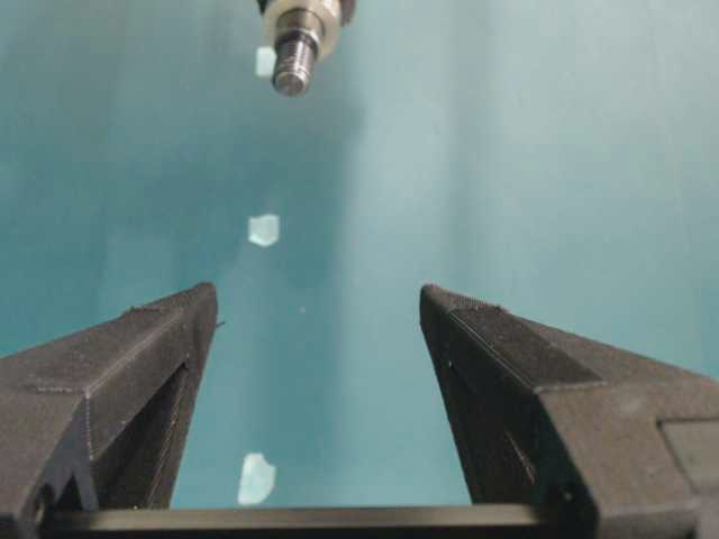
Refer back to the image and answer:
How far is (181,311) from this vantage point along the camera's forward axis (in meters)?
0.12

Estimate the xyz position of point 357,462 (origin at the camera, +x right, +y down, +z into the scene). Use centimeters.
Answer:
(0.4, 7.4, 26.7)

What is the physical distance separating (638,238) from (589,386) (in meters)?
0.26

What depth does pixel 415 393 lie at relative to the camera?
27.9 centimetres

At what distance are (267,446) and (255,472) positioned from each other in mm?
10

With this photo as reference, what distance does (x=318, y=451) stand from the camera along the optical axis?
0.874ft

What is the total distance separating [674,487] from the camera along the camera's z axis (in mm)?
68

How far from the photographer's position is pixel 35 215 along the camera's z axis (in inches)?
11.37

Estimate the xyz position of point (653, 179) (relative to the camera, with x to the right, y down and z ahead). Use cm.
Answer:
(14.4, -4.0, 33.4)

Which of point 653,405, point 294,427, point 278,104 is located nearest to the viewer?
point 653,405

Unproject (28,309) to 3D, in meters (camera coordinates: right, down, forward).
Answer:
(-0.122, 0.017, 0.273)

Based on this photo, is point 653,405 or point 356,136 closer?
point 653,405

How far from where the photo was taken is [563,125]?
13.37 inches

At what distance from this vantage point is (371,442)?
0.27 metres

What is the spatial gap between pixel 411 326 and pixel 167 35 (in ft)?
0.58

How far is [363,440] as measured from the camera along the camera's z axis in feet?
0.89

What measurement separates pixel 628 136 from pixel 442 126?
92mm

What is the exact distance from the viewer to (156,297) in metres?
0.28

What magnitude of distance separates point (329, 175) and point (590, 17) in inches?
6.75

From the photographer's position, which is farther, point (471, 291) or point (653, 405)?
point (471, 291)

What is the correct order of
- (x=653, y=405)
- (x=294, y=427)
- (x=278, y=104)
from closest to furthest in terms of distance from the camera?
1. (x=653, y=405)
2. (x=294, y=427)
3. (x=278, y=104)

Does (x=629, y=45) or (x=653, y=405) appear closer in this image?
(x=653, y=405)

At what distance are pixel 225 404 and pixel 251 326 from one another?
0.03 meters
